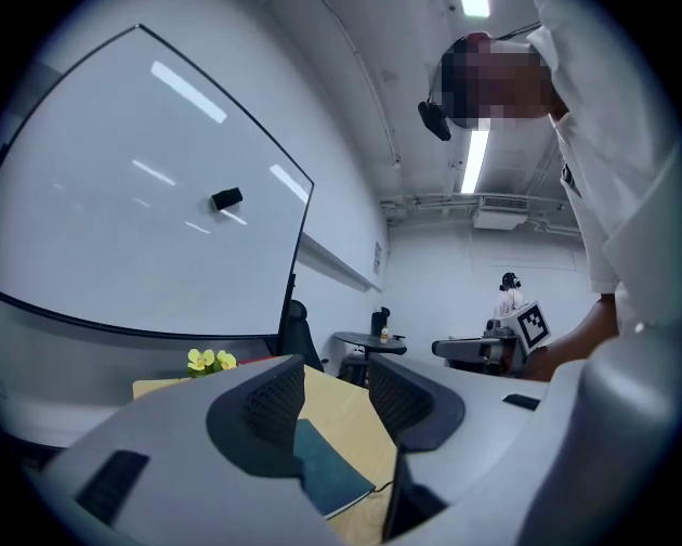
The photo places the surface at (x=325, y=339) at a depth of 1.7 metres.
The photo places the surface at (x=484, y=261) at a depth of 2.6 metres.
The photo places the surface at (x=194, y=229) at a depth of 0.4 metres.
The photo places the surface at (x=320, y=181) at a depth of 1.3 metres.
